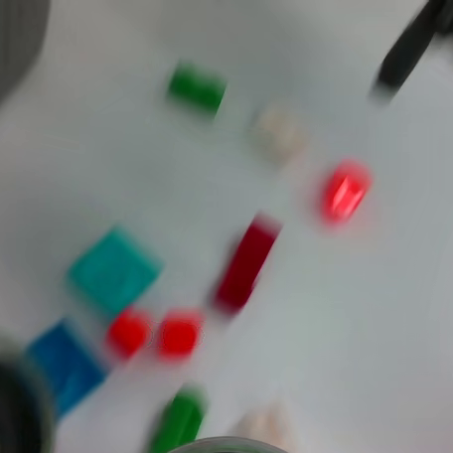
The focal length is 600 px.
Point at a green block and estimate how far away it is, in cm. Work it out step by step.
Pixel: (199, 88)
Opposite edges: (172, 77), (222, 98)
Size in the image = sqrt((222 - 172)^2 + (98 - 77)^2) = 54 px
True size ≈ 3.2 cm
Distance = focal length * true size / size in the image = 600 * 3.2 / 54 = 35.6 cm
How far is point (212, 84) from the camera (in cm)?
35.7
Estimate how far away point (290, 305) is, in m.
0.312
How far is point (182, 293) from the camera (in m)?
0.297
